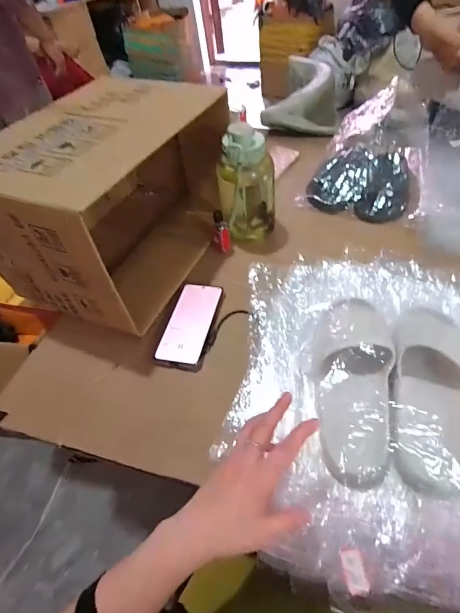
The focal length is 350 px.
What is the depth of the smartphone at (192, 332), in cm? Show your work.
Opposite edges: (207, 285), (174, 367)
Actual size across the line of sight ~ 15.0 cm
Size in the image = sqrt((207 - 174)**2 + (367 - 285)**2) = 88 px
Distance from the camera = focal length * actual size / size in the image = 350 * 15.0 / 88 = 59.7 cm
